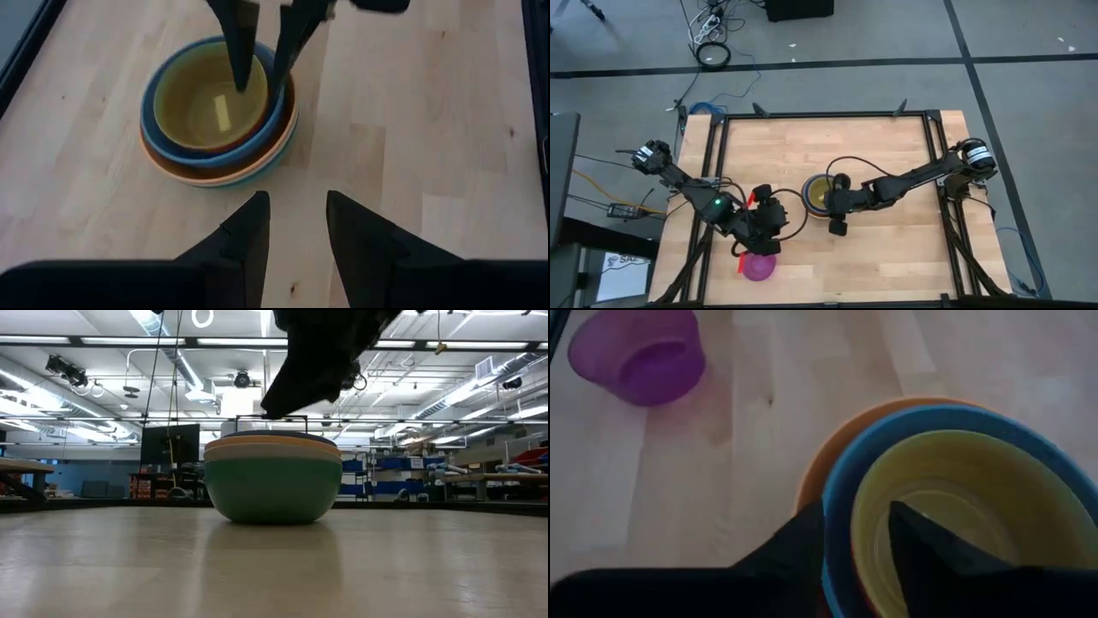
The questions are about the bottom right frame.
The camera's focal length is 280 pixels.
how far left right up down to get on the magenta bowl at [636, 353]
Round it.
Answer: Left 22 cm, then up 6 cm
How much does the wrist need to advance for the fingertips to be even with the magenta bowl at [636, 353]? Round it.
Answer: Around 24 cm
